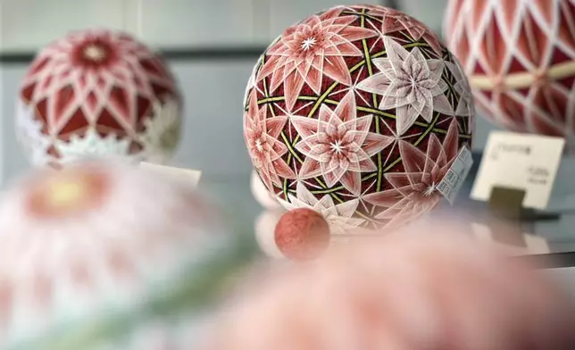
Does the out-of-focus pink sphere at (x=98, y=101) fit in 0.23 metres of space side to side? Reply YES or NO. YES.
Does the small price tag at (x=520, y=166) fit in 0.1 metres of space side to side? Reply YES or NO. YES.
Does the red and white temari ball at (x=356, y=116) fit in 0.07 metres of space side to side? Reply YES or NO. NO.
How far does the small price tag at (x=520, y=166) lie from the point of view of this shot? 54.1 centimetres.
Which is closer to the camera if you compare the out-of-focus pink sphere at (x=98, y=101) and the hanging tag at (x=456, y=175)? The hanging tag.
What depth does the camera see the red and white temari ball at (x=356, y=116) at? 42.6 centimetres.
